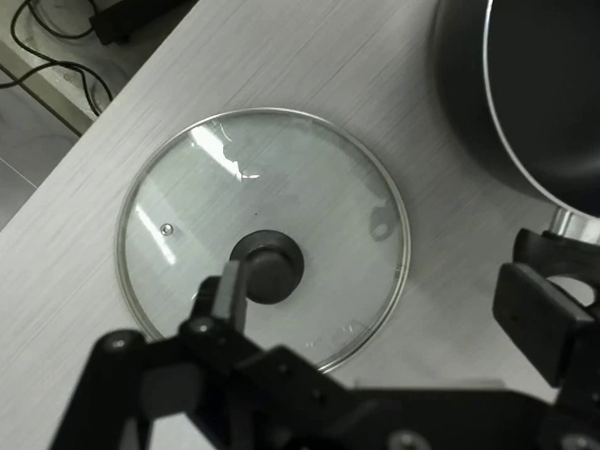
Comparing the spot at pixel (x=505, y=224) with the spot at pixel (x=539, y=427), the object at greater depth is the spot at pixel (x=505, y=224).
The knob located at (x=275, y=275) sits 13.3 inches from the camera.
The distance between the lens and the spot at pixel (x=25, y=87) is 43.3 inches.
The camera is separated from the spot at pixel (x=448, y=155) by 15.4 inches.
The camera's distance to the spot at pixel (x=535, y=35) comes out to 14.0 inches.
